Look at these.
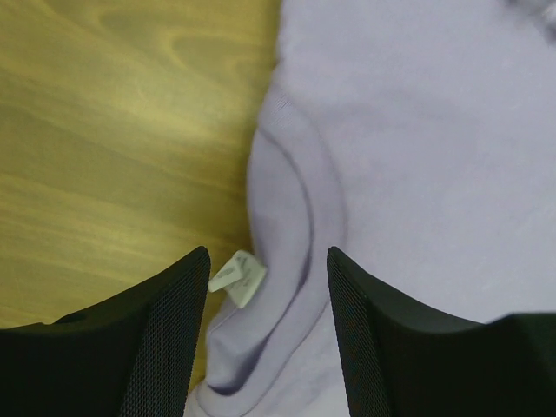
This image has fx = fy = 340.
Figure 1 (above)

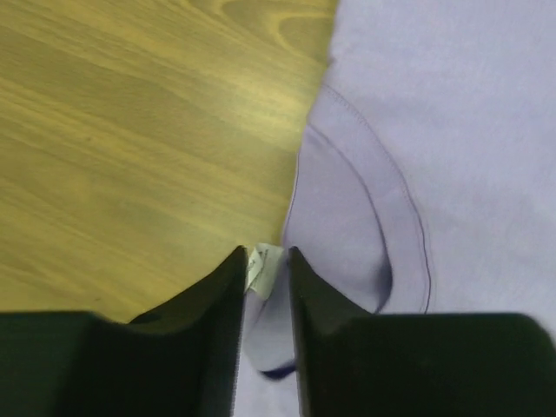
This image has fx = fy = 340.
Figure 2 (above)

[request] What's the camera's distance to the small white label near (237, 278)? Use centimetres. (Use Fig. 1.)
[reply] 19.0 cm
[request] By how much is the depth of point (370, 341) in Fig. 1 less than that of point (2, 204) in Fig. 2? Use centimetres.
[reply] 16.1 cm
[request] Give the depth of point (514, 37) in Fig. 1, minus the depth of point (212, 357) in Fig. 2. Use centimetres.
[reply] 12.2 cm
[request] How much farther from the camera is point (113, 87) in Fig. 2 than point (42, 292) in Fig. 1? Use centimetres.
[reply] 2.9 cm
